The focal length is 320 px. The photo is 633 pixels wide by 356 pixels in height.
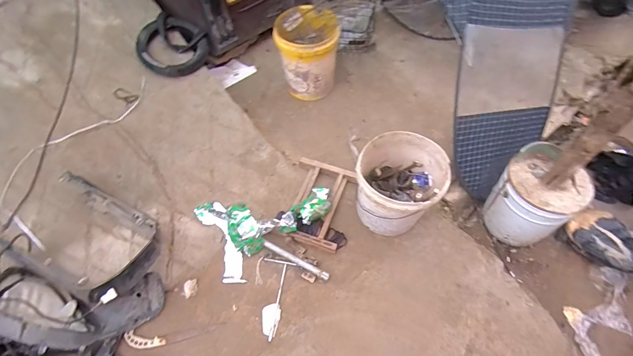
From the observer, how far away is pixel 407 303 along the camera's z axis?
1227 mm

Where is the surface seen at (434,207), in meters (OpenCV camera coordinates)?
(0.532, 0.135, 1.431)

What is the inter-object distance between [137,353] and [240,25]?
1567 millimetres

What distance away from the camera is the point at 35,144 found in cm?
125.9

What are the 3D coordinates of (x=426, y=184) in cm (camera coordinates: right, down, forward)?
(43.9, 2.6, 126.0)

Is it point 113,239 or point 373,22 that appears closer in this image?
point 113,239

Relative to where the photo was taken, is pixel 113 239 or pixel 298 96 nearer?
pixel 113 239

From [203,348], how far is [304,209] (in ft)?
2.033

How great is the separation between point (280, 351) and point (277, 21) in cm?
138.5

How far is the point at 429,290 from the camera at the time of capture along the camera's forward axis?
1.256 m

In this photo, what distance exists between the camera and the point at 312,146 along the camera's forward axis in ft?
5.167

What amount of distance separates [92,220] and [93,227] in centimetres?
3.3

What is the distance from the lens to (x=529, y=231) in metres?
1.337

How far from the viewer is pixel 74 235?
50.24 inches

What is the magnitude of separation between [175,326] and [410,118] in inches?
55.98

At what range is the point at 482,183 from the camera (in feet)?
4.901

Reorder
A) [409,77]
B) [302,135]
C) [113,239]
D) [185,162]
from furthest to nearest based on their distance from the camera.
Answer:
[409,77]
[302,135]
[185,162]
[113,239]

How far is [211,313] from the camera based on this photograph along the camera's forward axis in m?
1.201

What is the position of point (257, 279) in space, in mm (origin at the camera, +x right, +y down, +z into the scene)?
(-236, 402, 1255)

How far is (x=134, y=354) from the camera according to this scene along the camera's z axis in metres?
1.102

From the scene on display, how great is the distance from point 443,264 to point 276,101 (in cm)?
115.7

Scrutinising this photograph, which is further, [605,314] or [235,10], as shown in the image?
[235,10]

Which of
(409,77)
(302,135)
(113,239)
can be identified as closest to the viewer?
(113,239)
